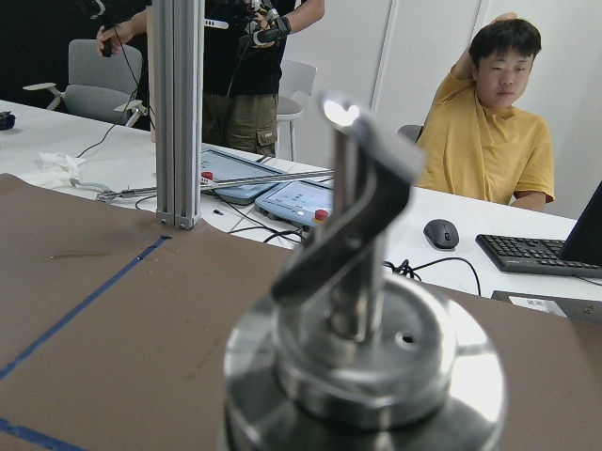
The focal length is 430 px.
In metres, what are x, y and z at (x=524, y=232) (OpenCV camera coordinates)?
(0.566, 0.022, 1.107)

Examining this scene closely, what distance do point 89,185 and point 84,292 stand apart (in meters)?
0.578

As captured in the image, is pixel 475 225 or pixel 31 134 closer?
pixel 475 225

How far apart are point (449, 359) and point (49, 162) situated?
1.209 meters

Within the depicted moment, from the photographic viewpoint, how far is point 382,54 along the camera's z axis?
2343 mm

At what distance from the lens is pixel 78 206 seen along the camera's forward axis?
0.737 metres

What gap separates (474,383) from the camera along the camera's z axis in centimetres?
16.8

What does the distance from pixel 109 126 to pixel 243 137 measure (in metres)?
0.474

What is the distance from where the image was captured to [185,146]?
0.633 m

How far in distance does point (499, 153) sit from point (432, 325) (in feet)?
4.777

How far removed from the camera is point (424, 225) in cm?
107.1

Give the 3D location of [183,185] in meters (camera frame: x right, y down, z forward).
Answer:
(-0.180, -0.059, 0.662)

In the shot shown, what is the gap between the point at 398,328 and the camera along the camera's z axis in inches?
6.82

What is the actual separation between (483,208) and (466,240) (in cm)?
23.7

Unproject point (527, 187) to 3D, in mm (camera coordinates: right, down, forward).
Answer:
(773, -126, 1492)

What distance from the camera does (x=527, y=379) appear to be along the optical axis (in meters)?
0.503

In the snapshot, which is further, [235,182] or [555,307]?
[235,182]

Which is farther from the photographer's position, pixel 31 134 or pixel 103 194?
pixel 31 134

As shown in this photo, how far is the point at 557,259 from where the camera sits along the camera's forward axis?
95.8cm

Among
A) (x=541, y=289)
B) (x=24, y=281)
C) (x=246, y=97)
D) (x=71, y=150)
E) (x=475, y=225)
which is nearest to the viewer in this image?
(x=24, y=281)

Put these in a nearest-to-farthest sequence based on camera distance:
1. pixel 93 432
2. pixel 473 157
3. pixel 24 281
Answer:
pixel 93 432
pixel 24 281
pixel 473 157

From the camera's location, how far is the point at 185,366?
45.8 cm

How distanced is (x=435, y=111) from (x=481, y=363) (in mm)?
1530
